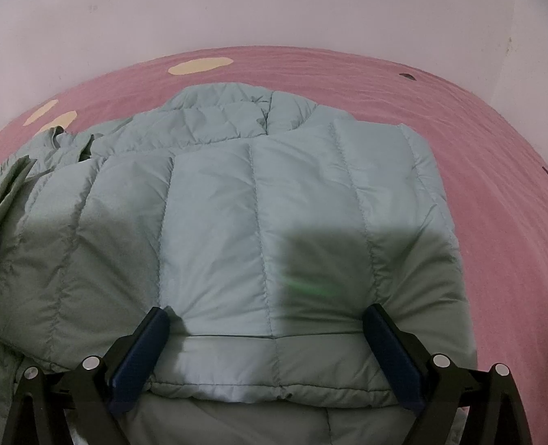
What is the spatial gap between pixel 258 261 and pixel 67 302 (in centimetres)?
10.0

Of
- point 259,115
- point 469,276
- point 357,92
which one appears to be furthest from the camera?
point 357,92

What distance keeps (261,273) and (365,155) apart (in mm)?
95

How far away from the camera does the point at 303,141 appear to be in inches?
6.02

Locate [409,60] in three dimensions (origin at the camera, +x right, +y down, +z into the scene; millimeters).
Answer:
(342, -416, 469)

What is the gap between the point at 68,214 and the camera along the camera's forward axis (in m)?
0.115

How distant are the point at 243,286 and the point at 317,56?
509 mm

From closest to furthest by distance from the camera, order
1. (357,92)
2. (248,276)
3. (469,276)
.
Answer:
1. (248,276)
2. (469,276)
3. (357,92)

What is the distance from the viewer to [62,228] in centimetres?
10.9

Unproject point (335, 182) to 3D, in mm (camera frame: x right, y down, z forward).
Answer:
(33, -22, 132)

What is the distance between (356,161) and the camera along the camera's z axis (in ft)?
0.458

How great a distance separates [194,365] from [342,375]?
0.189 ft

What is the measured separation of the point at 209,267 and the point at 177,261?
1.8 centimetres

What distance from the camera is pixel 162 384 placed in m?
0.076

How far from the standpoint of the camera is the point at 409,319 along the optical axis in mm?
94

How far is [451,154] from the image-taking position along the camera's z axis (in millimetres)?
228

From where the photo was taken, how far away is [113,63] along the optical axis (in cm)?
45.1

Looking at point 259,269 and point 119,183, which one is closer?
point 259,269

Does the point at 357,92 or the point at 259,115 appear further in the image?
the point at 357,92

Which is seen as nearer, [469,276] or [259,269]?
[259,269]

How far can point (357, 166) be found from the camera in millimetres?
137

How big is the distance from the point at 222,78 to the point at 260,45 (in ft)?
0.782

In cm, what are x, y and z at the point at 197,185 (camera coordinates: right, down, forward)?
(-4.3, -2.2, 13.7)
